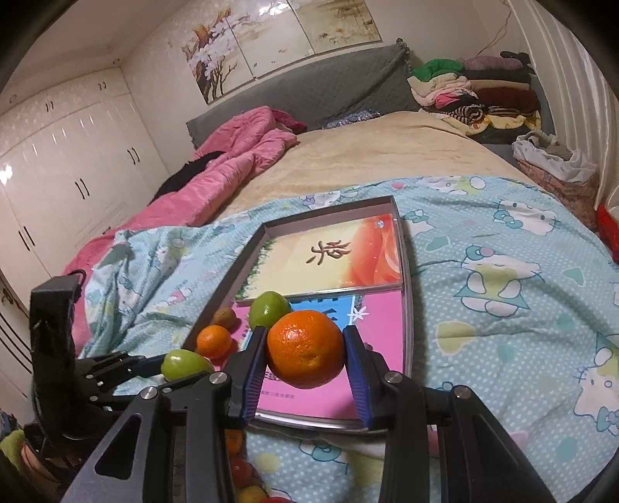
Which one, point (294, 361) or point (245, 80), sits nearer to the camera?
point (294, 361)

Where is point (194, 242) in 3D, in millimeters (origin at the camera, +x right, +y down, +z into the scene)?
(-263, -67, 512)

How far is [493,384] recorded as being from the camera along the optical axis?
11.8 cm

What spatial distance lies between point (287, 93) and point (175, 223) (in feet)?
5.566

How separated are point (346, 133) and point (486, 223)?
106.4cm

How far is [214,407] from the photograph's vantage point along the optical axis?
0.061m

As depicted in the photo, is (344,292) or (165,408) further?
(344,292)

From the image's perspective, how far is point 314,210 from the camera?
14.47 inches

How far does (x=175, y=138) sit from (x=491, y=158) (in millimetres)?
2824

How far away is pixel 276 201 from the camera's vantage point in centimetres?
49.0

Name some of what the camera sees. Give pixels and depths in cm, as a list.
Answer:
- orange (305, 350): 9.7 cm

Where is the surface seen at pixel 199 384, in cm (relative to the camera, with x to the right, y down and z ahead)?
(-3.8, 4.0, 7.1)

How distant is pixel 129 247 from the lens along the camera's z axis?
0.447m

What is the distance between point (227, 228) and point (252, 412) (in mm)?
485

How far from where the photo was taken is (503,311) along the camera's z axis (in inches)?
5.77

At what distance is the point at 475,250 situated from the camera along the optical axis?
20.6 centimetres

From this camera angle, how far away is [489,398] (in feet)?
0.366

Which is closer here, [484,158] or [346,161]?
[484,158]
